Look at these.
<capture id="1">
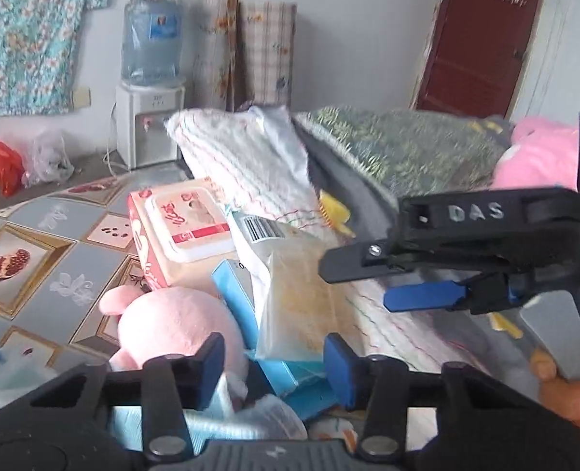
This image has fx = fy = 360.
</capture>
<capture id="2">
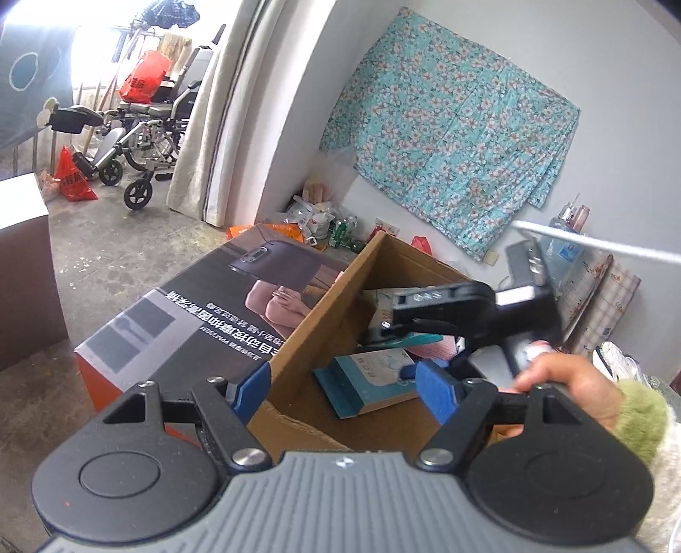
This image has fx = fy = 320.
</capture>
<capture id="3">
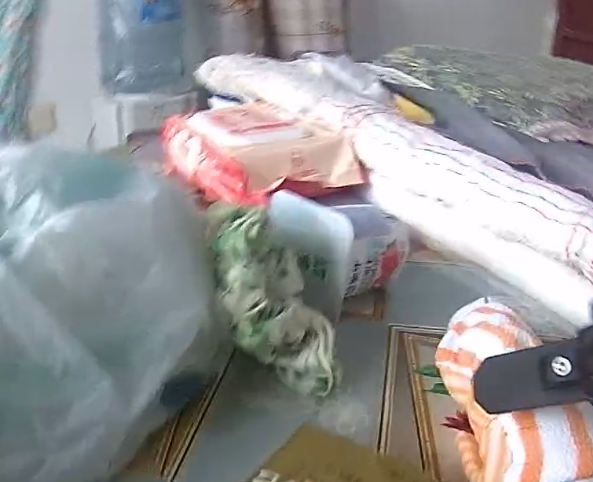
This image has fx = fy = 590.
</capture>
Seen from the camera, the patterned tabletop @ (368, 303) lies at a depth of 32.9 centimetres.
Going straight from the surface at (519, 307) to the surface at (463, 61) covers 51.2 centimetres.
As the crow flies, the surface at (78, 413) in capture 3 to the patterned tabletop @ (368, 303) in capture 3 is 18.8 centimetres.
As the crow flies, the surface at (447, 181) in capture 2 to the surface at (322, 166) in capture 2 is 75.0 centimetres.
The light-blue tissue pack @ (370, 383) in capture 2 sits 32.1 centimetres from the camera.
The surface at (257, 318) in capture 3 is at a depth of 23.5 centimetres.
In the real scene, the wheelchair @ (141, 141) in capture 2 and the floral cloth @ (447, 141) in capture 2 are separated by 161.3 centimetres, point to point.
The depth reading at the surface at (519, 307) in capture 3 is 31.9 centimetres.
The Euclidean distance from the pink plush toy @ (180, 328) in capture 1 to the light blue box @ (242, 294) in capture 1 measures 5.2 centimetres.
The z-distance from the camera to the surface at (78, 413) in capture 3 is 18.1 centimetres.
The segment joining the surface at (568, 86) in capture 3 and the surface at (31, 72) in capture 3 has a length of 152.5 centimetres.
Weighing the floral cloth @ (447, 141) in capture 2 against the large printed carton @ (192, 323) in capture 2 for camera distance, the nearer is the large printed carton.
